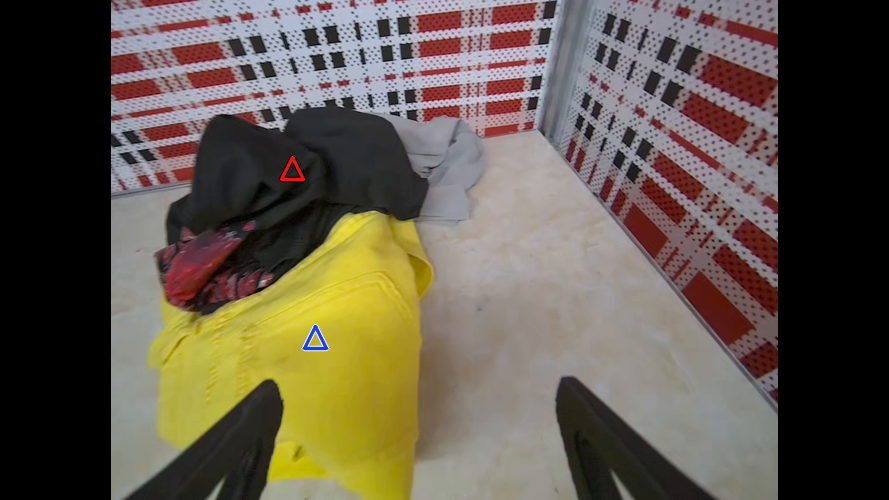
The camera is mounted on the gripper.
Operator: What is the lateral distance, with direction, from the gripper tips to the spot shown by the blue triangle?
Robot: Left 7.3 cm
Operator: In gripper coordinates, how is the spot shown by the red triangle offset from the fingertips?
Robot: Left 9.3 cm, up 2.7 cm, forward 15.4 cm
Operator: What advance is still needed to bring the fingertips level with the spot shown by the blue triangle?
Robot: Roughly 9.3 cm
